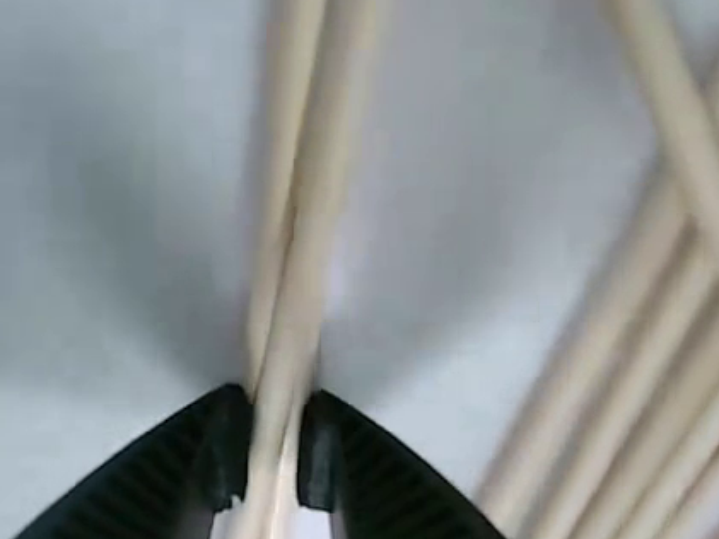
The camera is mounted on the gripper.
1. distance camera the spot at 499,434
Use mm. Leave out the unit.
140
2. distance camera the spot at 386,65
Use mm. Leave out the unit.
114
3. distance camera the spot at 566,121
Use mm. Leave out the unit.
120
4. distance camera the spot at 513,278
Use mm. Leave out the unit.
129
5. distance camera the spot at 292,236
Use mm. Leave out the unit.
122
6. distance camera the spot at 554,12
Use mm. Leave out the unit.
114
